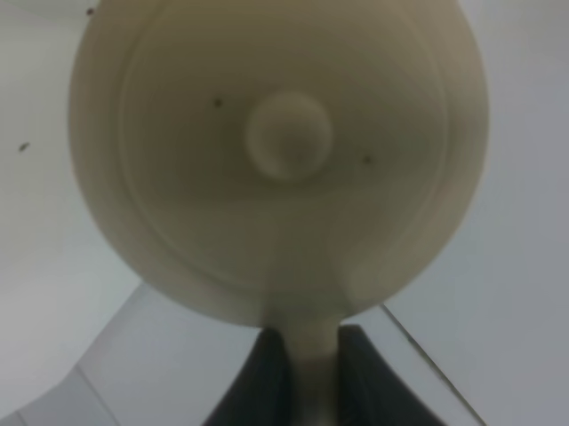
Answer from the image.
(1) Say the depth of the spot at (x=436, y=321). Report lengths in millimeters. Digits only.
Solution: 402
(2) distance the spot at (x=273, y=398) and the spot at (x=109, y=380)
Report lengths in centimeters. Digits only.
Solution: 54.2
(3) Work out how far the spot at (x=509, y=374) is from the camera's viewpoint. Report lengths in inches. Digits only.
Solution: 15.3
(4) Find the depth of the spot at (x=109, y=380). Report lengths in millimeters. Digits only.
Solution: 576
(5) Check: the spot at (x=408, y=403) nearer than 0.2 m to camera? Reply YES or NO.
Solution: YES.
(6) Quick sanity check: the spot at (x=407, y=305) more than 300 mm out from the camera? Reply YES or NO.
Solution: YES.
